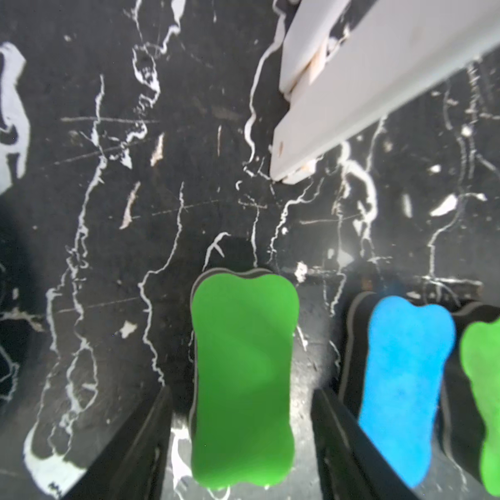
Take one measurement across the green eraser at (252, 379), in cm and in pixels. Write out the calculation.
True size ≈ 3.3 cm
Edge pixels: (197, 379), (289, 379)
Size in the image = 289 - 197 = 92 px
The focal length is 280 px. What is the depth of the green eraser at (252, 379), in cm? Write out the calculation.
Distance = focal length · true size / size in the image = 280 · 3.3 / 92 = 10.0 cm
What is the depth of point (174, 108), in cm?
11.2
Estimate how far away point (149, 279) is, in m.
0.112
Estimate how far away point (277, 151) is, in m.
0.111
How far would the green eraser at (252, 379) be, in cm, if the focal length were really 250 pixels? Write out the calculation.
Distance = focal length · true size / size in the image = 250 · 3.3 / 92 = 9.0 cm
